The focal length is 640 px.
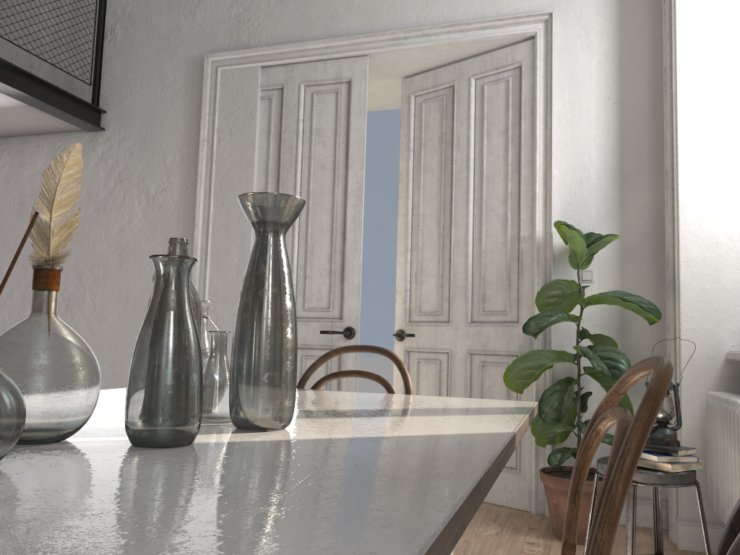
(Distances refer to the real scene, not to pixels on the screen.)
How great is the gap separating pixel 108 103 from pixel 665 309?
4095 mm

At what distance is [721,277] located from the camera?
311 cm

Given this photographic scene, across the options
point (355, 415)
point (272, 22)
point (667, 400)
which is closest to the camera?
point (355, 415)

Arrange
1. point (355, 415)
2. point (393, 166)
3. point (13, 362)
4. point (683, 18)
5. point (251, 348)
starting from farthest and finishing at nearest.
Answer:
point (393, 166) > point (683, 18) > point (355, 415) > point (251, 348) > point (13, 362)

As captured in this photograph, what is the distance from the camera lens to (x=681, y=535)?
3.04 m

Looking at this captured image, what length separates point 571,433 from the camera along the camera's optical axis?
359 cm

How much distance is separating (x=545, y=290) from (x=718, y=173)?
102cm

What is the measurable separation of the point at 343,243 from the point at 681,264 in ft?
6.52

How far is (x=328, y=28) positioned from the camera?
4312 millimetres

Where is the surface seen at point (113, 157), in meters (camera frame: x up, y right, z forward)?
(0.93, -1.91, 4.76)

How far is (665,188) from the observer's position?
3.33 meters

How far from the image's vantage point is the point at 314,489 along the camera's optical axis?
629 millimetres

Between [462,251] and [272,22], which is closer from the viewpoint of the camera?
[462,251]

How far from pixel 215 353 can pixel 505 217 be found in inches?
121

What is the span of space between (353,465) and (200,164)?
4.03 metres

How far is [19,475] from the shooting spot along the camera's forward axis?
0.65m

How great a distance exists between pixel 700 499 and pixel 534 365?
131 centimetres

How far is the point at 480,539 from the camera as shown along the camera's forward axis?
10.1 feet

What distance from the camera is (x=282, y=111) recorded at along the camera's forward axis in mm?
4396

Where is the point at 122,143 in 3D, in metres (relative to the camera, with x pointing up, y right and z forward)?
(1.03, -1.83, 4.74)

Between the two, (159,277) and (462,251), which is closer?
(159,277)

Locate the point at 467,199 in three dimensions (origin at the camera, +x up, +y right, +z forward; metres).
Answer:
(0.53, 0.62, 4.11)

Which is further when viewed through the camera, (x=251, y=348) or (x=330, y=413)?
(x=330, y=413)
